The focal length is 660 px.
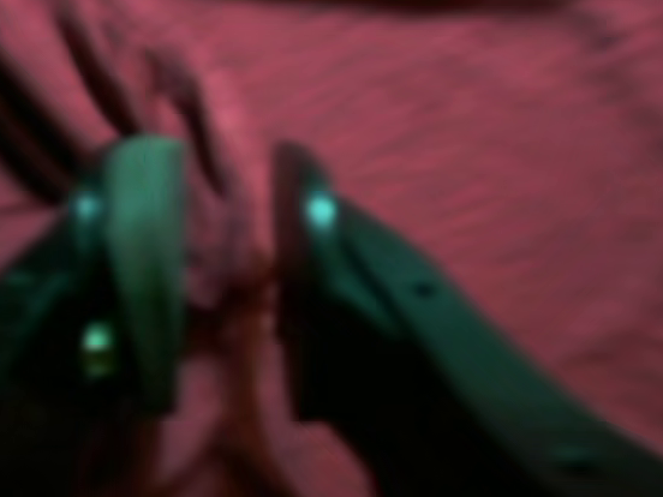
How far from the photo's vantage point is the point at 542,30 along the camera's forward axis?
0.18m

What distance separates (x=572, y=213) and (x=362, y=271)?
0.342 feet

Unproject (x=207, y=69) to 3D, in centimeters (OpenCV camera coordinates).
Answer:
(-3.1, -4.4, 15.9)

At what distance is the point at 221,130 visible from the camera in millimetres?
152

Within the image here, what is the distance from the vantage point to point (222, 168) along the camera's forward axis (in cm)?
14.2

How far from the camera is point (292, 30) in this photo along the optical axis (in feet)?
0.55

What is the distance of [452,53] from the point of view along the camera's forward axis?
0.578 feet

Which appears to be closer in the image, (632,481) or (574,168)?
(632,481)

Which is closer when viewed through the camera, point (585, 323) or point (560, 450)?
point (560, 450)

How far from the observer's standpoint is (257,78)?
0.16 metres

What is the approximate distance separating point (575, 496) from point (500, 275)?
112 millimetres

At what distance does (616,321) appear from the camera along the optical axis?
0.573 feet

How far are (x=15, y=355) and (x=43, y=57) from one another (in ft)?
0.31

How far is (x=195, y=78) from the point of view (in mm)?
157

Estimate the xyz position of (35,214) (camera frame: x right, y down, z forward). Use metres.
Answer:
(-0.062, -0.007, 0.130)

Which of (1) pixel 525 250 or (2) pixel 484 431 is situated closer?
(2) pixel 484 431

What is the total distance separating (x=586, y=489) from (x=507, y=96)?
0.445 feet

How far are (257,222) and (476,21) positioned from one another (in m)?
0.09

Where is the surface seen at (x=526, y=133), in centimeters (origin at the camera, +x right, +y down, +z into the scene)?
(4.8, -2.9, 17.8)

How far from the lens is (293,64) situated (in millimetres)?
166

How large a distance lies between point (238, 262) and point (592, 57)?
0.12 m
